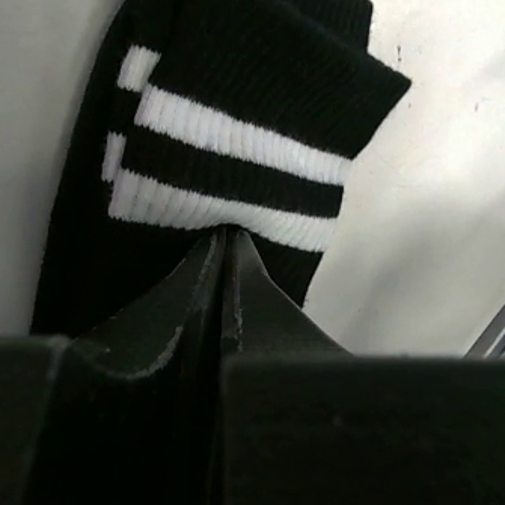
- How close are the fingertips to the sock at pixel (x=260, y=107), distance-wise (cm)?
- The sock at pixel (x=260, y=107) sits 3.7 centimetres from the gripper's fingertips.
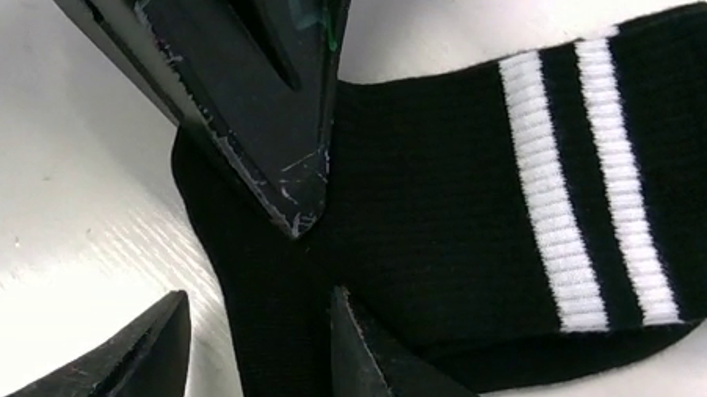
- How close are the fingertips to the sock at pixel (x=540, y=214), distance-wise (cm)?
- The sock at pixel (x=540, y=214) sits 7.6 centimetres from the gripper's fingertips.
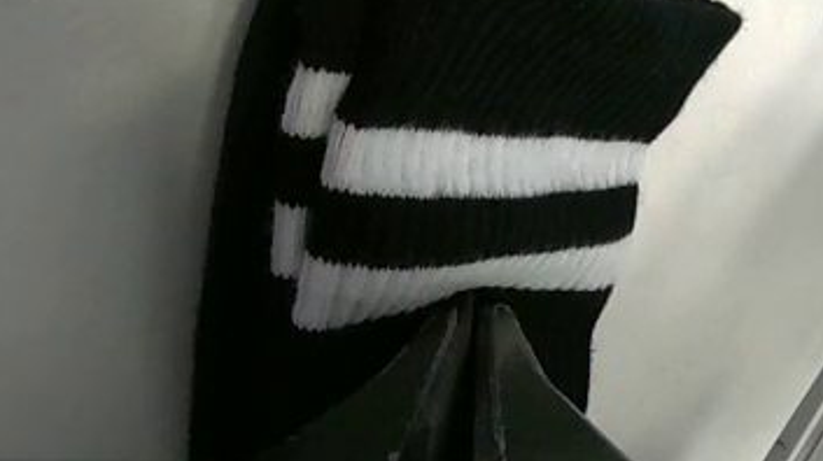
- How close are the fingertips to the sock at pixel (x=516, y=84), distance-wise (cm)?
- The sock at pixel (x=516, y=84) sits 4.3 centimetres from the gripper's fingertips.
